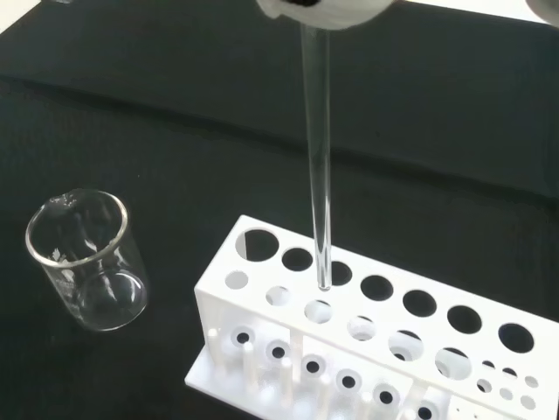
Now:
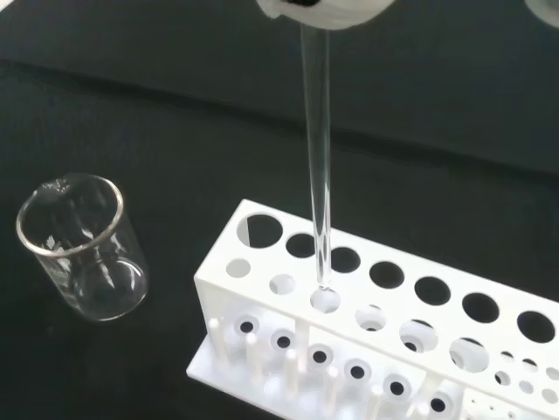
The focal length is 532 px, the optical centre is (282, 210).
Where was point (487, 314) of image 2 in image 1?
[470, 325]
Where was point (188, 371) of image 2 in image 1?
[186, 380]
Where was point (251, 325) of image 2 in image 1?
[247, 335]
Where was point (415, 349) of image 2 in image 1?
[403, 359]
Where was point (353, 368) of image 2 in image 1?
[344, 378]
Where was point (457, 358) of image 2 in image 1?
[442, 367]
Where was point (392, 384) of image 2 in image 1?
[382, 393]
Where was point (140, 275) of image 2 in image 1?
[140, 287]
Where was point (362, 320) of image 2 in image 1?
[353, 332]
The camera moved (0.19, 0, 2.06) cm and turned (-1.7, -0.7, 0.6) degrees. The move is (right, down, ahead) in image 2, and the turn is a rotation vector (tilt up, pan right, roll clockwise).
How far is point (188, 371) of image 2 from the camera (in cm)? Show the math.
Same point in image 1: (186, 380)
Lens distortion: small
Without the rotation = (186, 380) rotated by (1.7, 0.7, -0.6) degrees = (195, 363)
Disparity in y = 363 - 371 = -8 px, too small to triangulate
Depth ~ 38.7 cm
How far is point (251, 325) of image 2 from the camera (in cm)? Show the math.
Same point in image 1: (247, 335)
Lens distortion: small
Without the rotation = (247, 335) rotated by (1.7, 0.7, -0.6) degrees = (255, 319)
Disparity in y = 319 - 325 = -6 px, too small to triangulate
Depth ~ 41.3 cm
